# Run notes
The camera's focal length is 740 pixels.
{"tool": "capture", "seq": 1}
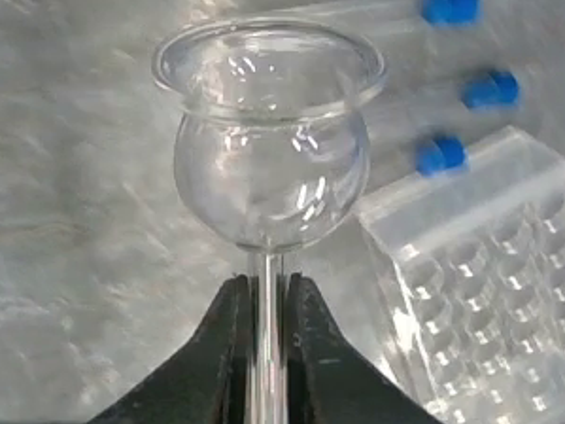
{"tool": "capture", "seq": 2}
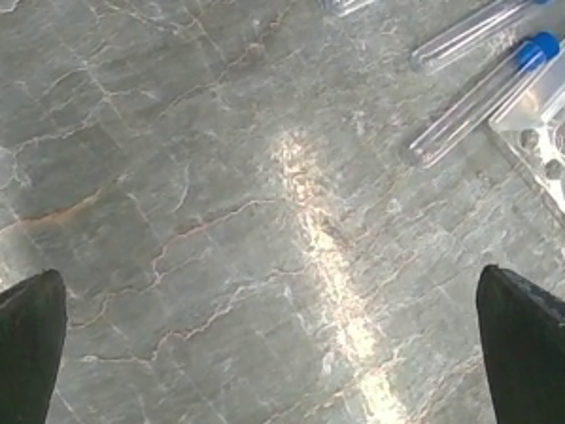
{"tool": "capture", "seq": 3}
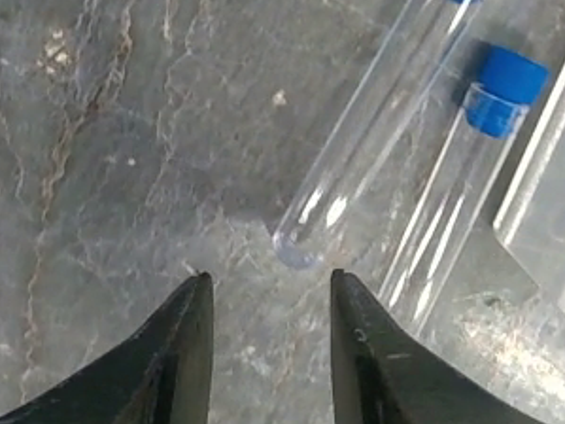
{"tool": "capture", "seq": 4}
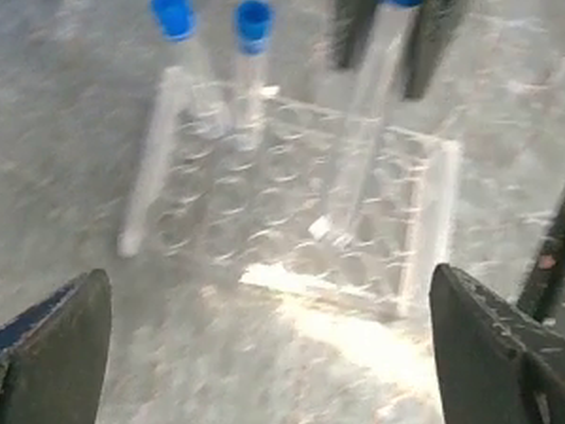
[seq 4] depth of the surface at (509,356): 0.100 m
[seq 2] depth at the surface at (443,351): 0.331 m
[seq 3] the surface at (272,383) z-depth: 0.188 m
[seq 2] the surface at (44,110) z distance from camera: 0.278 m
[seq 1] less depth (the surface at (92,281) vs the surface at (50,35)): the surface at (50,35)
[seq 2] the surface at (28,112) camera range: 0.277 m
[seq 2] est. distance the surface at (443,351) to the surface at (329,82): 0.129 m
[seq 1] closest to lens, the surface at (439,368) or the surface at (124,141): the surface at (124,141)
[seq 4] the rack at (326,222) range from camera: 0.338 m
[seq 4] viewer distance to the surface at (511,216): 0.361 m
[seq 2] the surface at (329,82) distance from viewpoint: 0.308 m
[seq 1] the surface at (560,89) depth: 0.296 m
